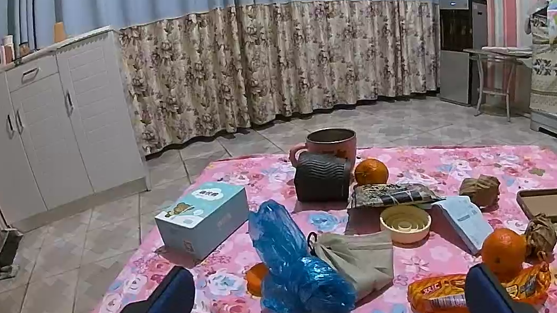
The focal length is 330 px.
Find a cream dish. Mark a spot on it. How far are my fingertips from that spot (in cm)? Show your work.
Where the fingertips would meet: pixel (326, 262), depth ≈ 13.1 cm
Cream dish: pixel (405, 224), depth ≈ 39.1 cm
Forward = object depth − fingertip depth = 39.1 − 13.1 = 26.0 cm
Right of the fingertips ≈ 9.5 cm
Down from the fingertips ≈ 2.3 cm
Straight-line distance = √(forward² + right² + down²) = √(26.0² + 9.5² + 2.3²) = 27.8 cm
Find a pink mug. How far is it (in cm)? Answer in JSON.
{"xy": [331, 144], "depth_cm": 48.6}
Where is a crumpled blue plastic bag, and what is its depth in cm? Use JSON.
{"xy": [299, 264], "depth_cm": 27.2}
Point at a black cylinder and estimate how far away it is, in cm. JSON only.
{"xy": [323, 176], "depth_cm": 44.2}
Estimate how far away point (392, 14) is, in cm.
269.9
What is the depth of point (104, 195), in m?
1.54
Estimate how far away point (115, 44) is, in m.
1.32
